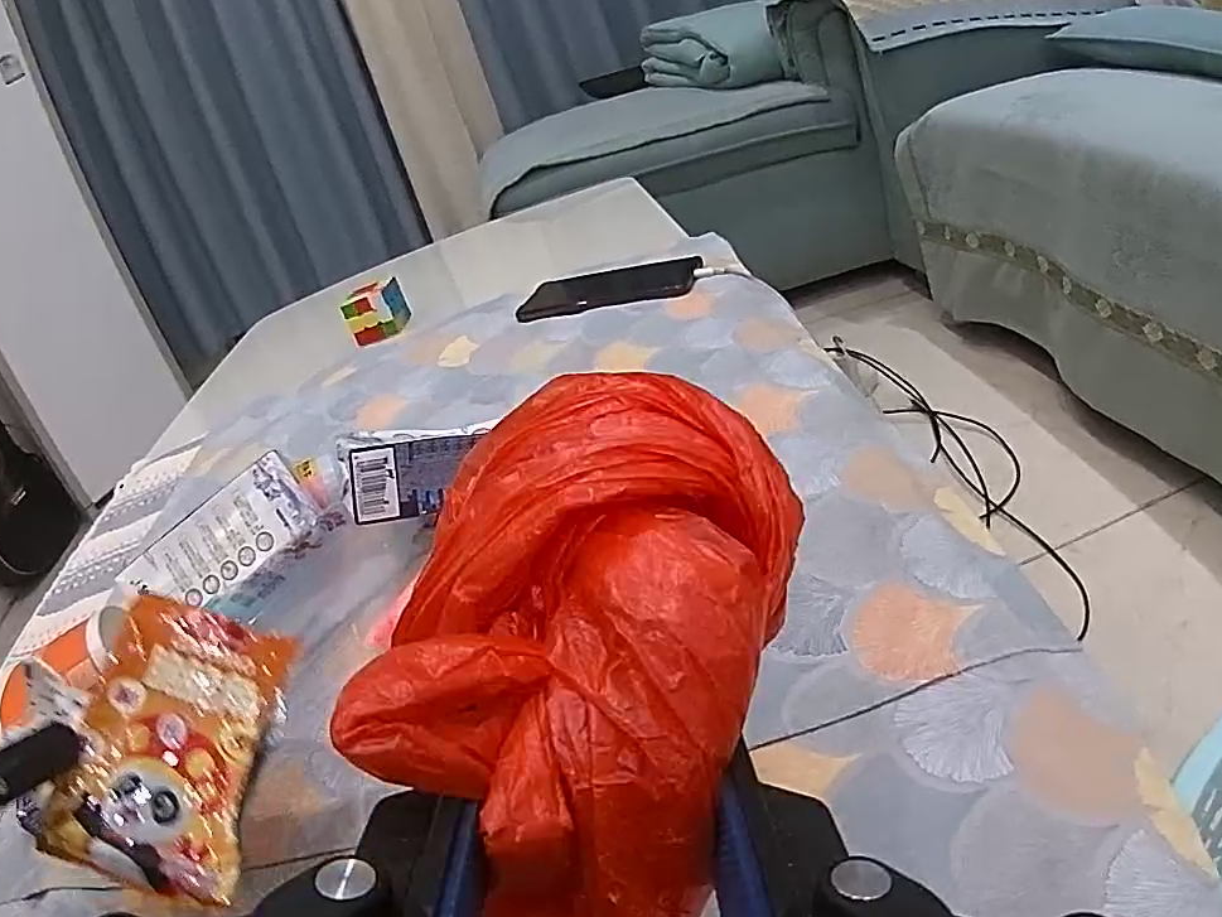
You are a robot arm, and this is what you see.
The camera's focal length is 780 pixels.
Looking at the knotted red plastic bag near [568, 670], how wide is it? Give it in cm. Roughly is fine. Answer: 5 centimetres or so.
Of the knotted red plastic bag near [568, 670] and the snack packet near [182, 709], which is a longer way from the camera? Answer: It's the snack packet.
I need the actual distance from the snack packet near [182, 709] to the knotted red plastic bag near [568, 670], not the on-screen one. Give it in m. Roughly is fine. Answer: Approximately 0.21 metres.
